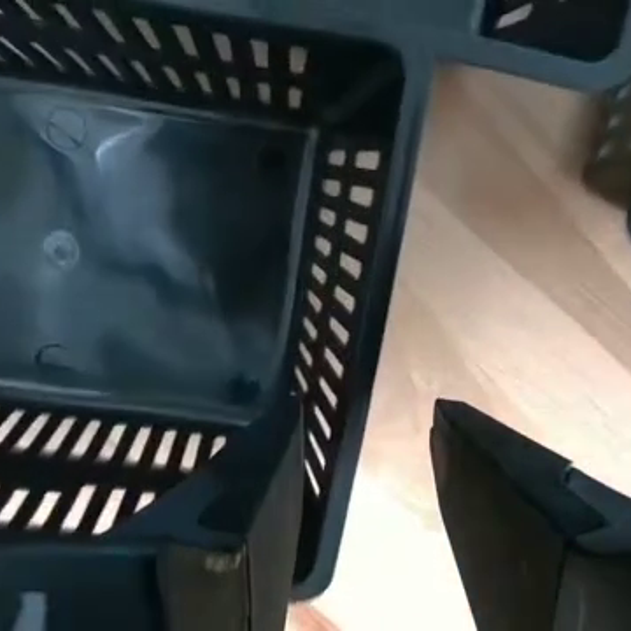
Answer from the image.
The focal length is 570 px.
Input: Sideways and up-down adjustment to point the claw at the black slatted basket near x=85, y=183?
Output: 7.4 cm to the left; 3.6 cm up.
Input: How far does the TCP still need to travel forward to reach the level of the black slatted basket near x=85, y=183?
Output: 5.8 cm.
